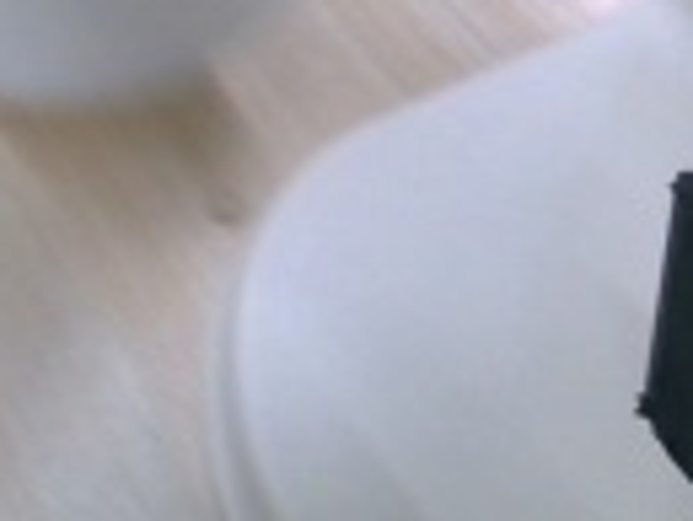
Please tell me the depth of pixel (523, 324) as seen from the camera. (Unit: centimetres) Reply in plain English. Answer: Relative to the camera, pixel (523, 324) sits at a depth of 15.9 cm.
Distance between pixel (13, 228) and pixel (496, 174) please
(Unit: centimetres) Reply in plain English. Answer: Pixel (13, 228) and pixel (496, 174) are 6.9 cm apart.
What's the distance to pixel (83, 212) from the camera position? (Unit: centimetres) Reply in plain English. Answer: The distance between the lens and pixel (83, 212) is 16.1 cm.
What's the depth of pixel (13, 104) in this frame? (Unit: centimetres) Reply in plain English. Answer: The depth of pixel (13, 104) is 16.8 cm.
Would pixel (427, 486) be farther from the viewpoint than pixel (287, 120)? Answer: No
